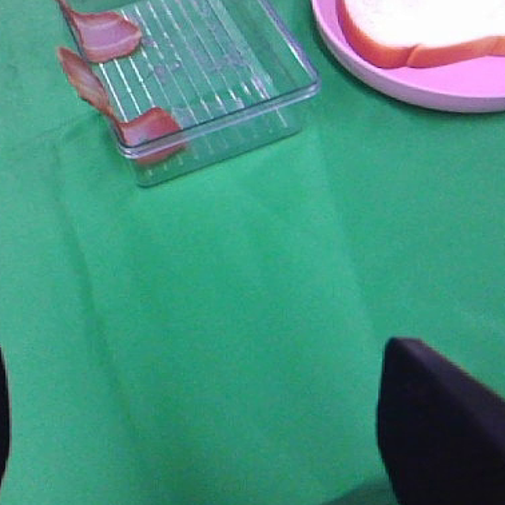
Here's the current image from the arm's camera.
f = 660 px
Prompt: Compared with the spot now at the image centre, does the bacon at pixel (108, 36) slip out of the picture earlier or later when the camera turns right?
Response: earlier

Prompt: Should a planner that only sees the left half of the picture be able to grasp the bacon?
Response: yes

